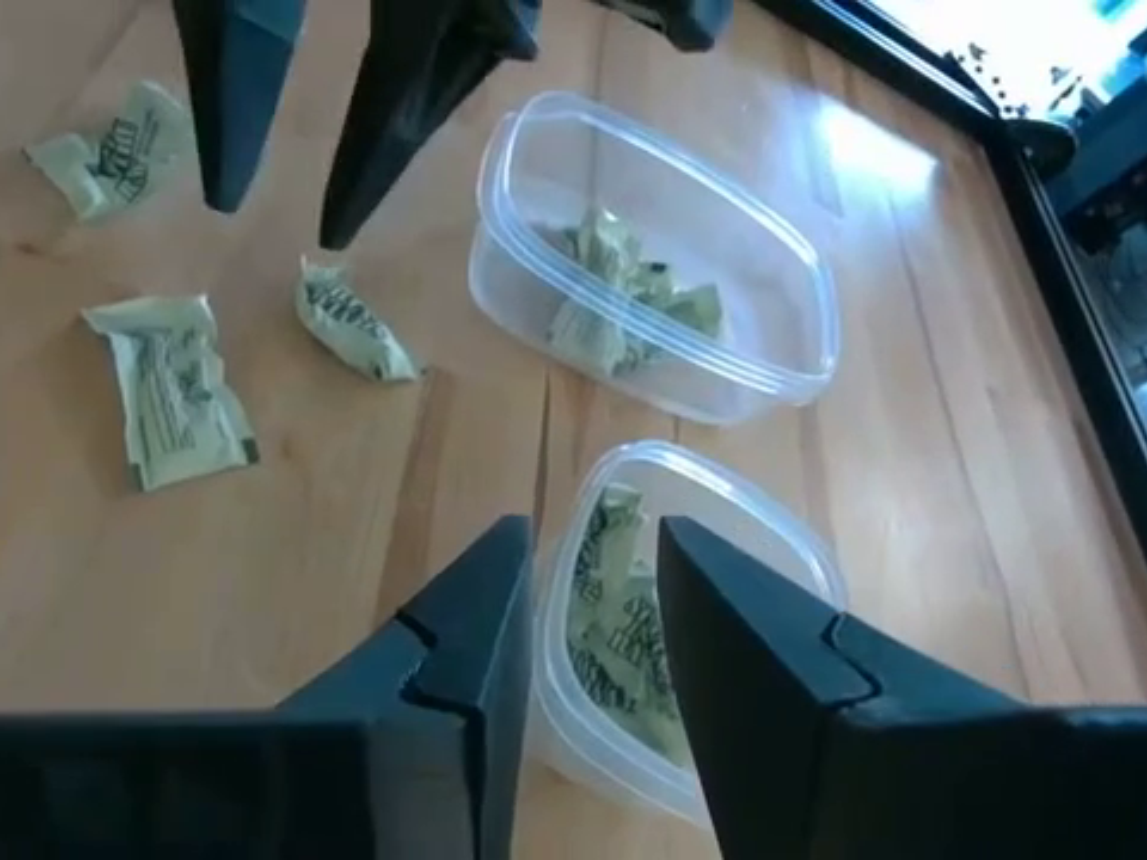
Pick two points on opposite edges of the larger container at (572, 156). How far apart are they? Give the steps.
True size ≈ 14.4 cm
Opposite edges: (481, 180), (835, 364)
Size in pixels = √((835 − 481)² + (364 − 180)²) = 399 px
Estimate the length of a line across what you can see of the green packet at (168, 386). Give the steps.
True size ≈ 2.7 cm
Opposite edges: (123, 401), (223, 369)
Size in pixels = √((223 − 123)² + (401 − 369)²) = 105 px
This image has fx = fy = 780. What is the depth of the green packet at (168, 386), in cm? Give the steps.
Depth = focal length × true size ÷ size in pixels = 780 × 2.7 ÷ 105 = 20.1 cm
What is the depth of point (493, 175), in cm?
25.5
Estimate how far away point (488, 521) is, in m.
0.24
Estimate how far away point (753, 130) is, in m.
0.45
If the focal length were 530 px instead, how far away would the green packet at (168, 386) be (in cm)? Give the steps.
Depth = focal length × true size ÷ size in pixels = 530 × 2.7 ÷ 105 = 13.6 cm
